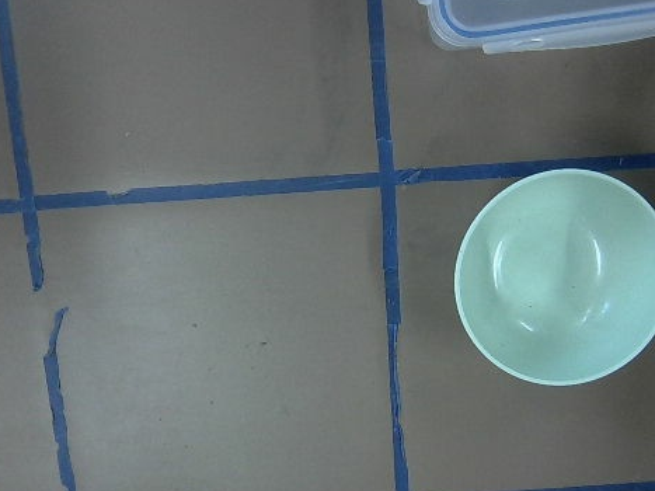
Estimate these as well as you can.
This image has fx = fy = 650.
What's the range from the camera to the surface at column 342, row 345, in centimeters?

Approx. 46 cm

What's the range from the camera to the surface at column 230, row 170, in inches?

Approx. 18 in

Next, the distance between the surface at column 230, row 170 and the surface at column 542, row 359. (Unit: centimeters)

Approx. 24 cm

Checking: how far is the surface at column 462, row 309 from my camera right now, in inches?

Approx. 16 in

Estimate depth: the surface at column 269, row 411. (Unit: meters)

Approx. 0.47 m

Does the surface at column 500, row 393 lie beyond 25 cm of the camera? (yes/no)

Yes

